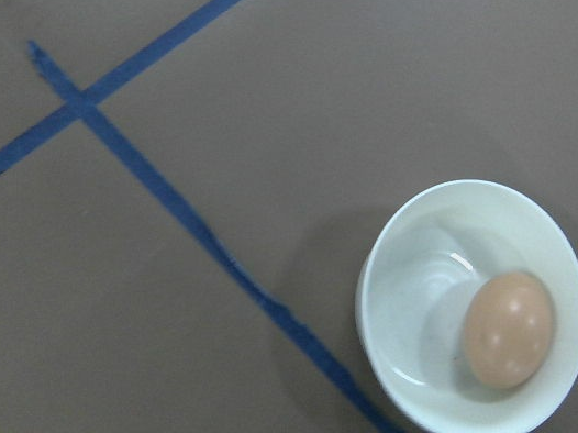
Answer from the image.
A grasp on the egg requires a jaw opening of about 1.8 inches.
From the viewpoint of this photo, the egg is 10.3 inches away.
